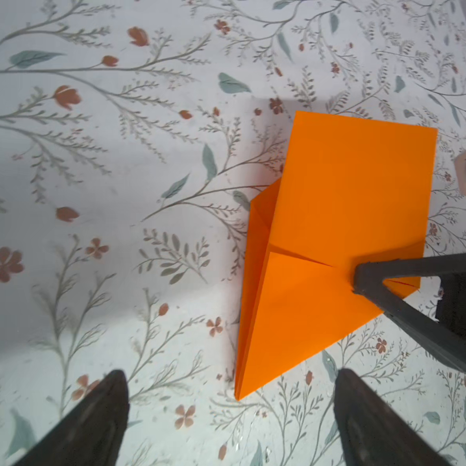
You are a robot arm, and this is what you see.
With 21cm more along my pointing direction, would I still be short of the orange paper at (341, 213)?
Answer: No
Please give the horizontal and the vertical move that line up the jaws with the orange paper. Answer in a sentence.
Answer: Depth aside, aligning with the orange paper needs a move of 7.4cm right and 2.0cm up.
